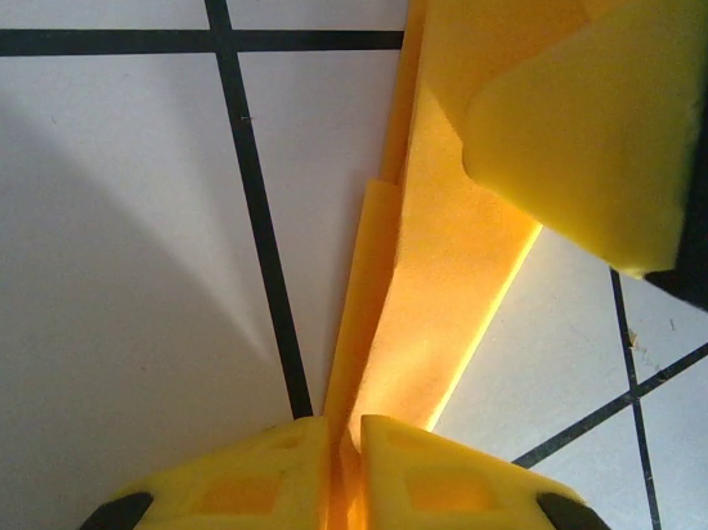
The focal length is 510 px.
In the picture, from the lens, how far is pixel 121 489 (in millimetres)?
76

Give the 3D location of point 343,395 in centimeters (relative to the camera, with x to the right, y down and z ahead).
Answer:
(-0.2, 2.5, 9.6)

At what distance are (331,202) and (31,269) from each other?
0.168ft

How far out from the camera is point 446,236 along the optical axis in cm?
10.7

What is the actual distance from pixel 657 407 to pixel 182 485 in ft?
0.467

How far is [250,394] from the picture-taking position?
0.088 meters

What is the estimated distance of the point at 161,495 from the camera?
6.4 cm

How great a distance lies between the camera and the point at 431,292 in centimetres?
10.6

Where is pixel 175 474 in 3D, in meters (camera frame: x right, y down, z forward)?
(-0.024, 0.028, 0.068)

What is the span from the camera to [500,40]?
111mm

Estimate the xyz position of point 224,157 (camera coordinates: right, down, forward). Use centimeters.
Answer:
(-2.2, -1.8, 8.6)

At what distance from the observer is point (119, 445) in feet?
0.252

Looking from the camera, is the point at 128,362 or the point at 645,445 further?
the point at 645,445

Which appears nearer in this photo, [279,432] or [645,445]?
[279,432]

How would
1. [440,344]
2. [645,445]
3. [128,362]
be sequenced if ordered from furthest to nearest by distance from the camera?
[645,445] → [440,344] → [128,362]

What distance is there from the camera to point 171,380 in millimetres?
81

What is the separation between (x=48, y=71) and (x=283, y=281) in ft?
0.162

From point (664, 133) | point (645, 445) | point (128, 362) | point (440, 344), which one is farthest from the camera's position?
point (645, 445)

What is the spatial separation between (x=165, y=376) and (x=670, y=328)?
0.148 meters

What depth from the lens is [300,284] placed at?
3.68 inches

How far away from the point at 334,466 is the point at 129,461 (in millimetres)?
36

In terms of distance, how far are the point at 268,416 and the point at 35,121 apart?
0.196 ft
